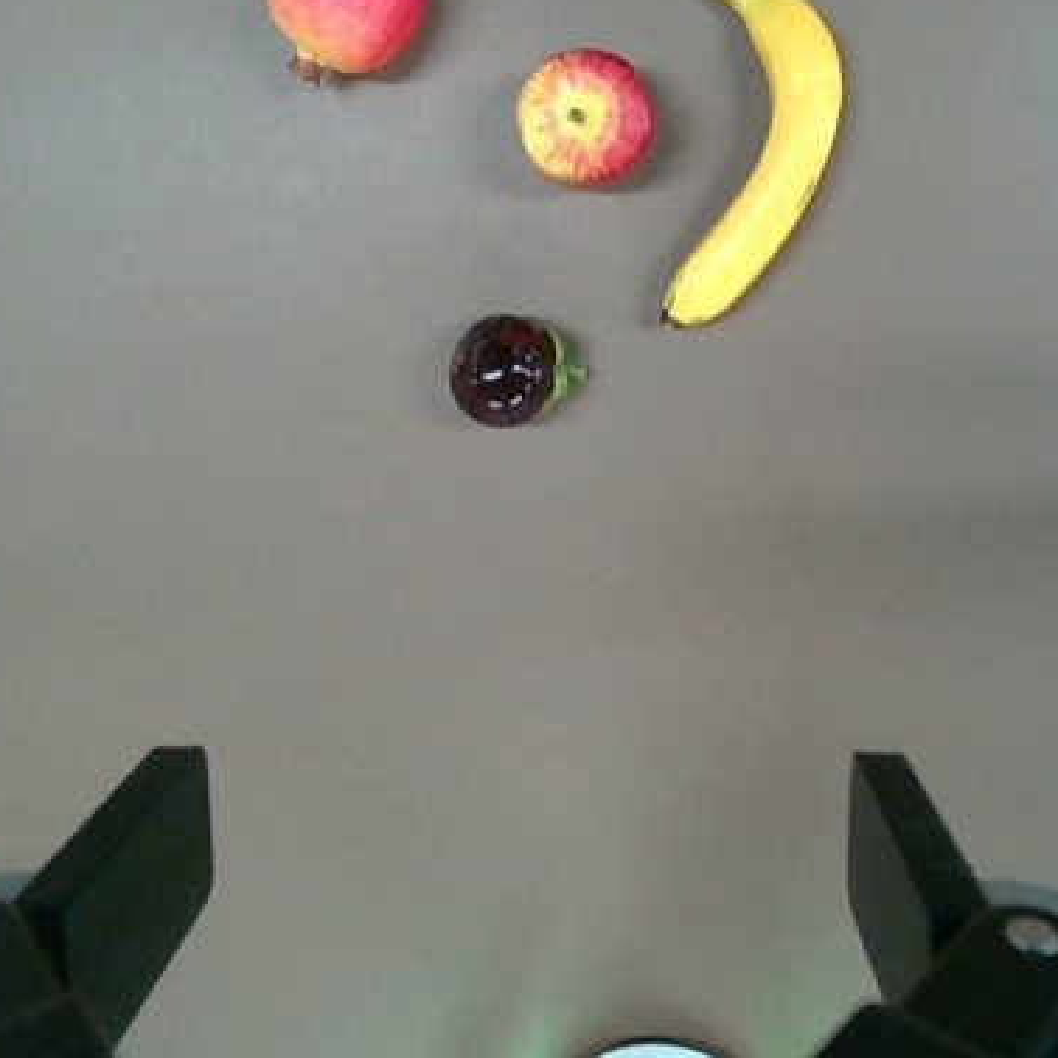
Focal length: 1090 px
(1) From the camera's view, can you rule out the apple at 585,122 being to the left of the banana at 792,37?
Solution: no
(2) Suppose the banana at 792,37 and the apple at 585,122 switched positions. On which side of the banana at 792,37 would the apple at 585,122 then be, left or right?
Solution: right
